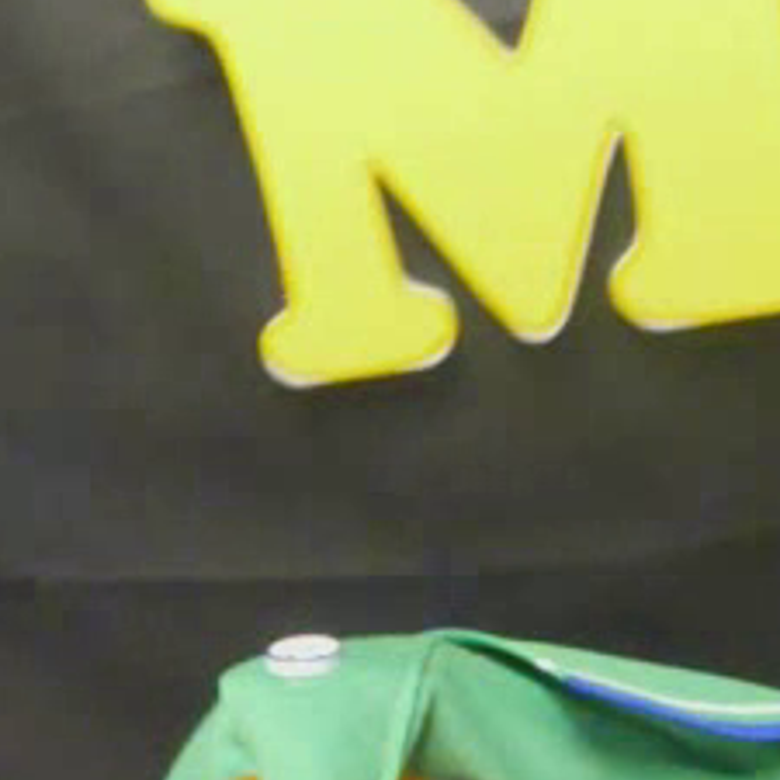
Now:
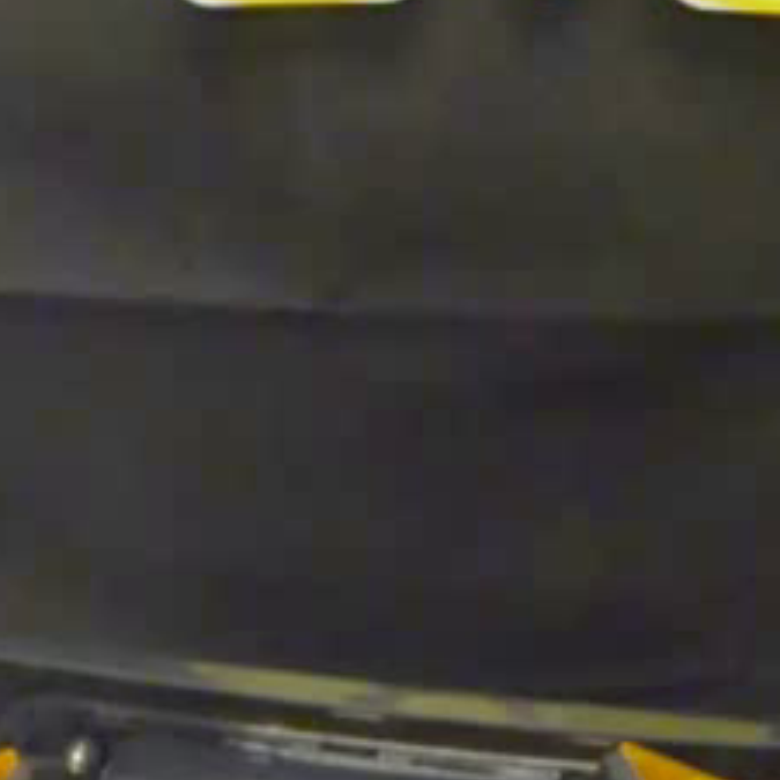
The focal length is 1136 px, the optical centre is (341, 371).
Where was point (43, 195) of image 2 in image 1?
[223, 510]
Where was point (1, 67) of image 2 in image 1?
[172, 425]
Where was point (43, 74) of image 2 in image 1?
[203, 428]
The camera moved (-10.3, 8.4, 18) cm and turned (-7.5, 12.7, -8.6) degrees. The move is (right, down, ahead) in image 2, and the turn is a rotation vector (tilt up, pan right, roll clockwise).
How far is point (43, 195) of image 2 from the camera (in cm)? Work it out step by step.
In image 1: (223, 510)
Lens distortion: too large to triangulate
Depth by eye ≈ 54.0 cm
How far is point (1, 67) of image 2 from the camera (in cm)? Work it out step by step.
In image 1: (172, 425)
Lens distortion: too large to triangulate
Depth by eye ≈ 50.2 cm
